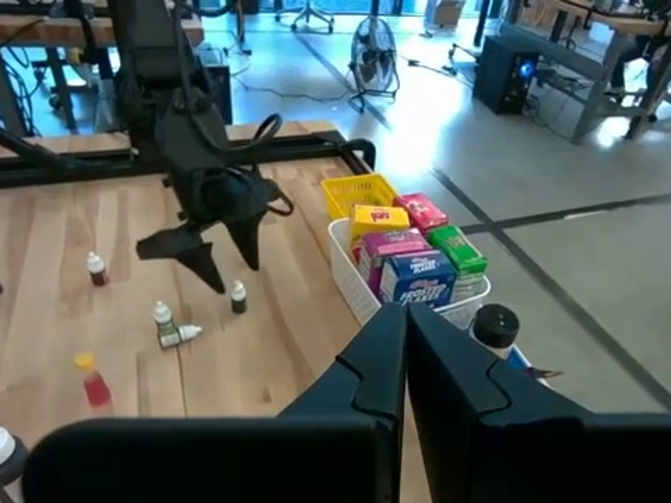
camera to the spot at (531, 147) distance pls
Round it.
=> Depth: 301 cm.
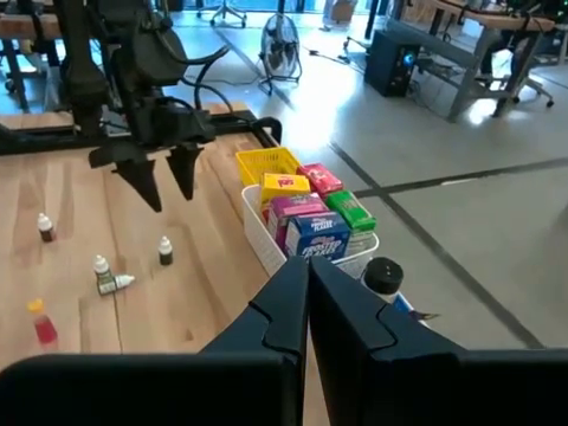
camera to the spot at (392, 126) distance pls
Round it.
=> Depth: 306 cm.
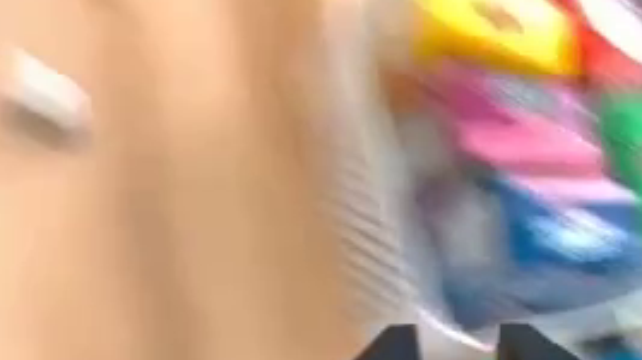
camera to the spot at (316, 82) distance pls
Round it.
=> Depth: 41 cm.
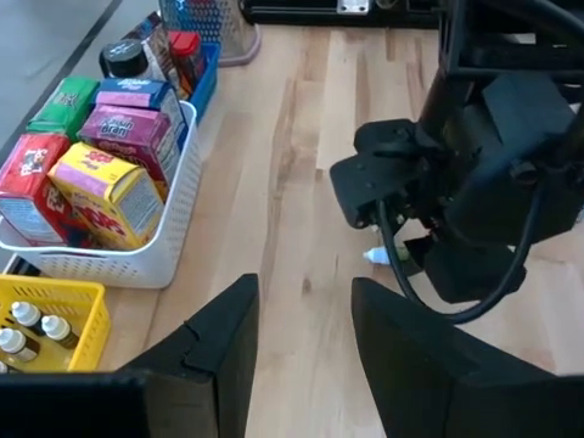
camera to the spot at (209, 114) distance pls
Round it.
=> Depth: 53 cm.
